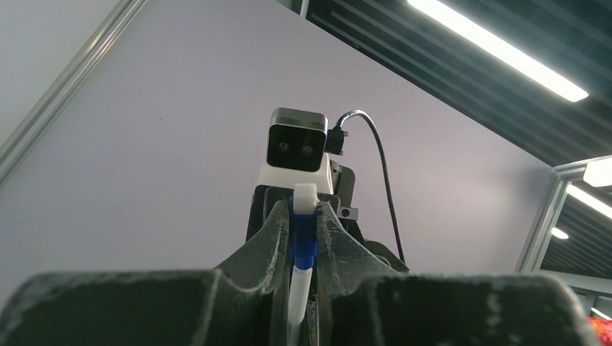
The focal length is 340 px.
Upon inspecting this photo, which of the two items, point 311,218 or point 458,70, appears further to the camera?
point 458,70

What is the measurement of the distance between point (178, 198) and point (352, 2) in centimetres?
202.9

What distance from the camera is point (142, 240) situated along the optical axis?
2.164 ft

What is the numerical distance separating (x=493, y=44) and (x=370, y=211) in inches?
63.79

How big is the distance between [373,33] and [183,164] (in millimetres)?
2094

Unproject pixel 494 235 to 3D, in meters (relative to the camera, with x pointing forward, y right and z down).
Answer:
(0.768, 0.425, 0.142)

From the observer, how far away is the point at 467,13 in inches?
72.12

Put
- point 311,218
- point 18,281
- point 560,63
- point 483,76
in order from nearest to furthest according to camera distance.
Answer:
point 311,218 < point 18,281 < point 560,63 < point 483,76

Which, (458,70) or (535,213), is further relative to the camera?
(458,70)

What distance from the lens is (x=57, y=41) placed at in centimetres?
62.3

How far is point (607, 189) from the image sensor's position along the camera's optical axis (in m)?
0.666

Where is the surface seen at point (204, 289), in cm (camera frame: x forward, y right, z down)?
(3.7, -1.1, 1.3)

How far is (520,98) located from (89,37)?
240.0cm

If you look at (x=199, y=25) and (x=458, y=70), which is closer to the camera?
(x=199, y=25)

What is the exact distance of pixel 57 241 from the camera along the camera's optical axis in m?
0.637

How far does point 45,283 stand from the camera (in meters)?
0.034

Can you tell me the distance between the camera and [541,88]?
2054 millimetres

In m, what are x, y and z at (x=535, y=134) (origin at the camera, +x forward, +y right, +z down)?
(2.405, 1.627, -0.275)

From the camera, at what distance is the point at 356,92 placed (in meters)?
0.775

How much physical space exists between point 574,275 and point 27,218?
5.242 metres

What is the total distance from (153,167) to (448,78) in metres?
2.286

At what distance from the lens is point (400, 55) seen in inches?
96.41

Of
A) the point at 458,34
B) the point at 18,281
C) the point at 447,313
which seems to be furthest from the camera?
the point at 458,34
